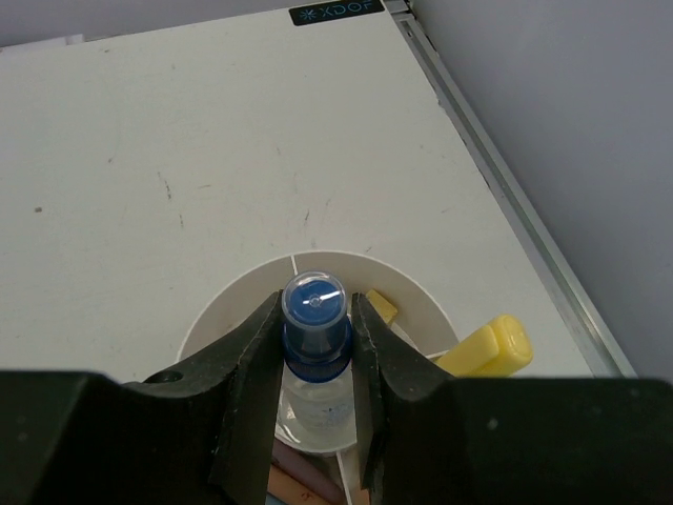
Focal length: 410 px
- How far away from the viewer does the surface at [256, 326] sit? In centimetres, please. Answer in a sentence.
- The estimated depth of the surface at [256, 326] from the camera is 11.0 centimetres.
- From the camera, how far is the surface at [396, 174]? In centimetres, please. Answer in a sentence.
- The depth of the surface at [396, 174] is 37.5 centimetres.
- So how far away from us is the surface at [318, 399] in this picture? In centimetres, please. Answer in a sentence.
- The surface at [318, 399] lies at roughly 14.8 centimetres from the camera.
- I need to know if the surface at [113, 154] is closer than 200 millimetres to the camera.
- no
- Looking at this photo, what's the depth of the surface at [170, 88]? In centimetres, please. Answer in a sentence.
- The estimated depth of the surface at [170, 88] from the camera is 42.1 centimetres.
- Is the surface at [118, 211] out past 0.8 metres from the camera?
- no
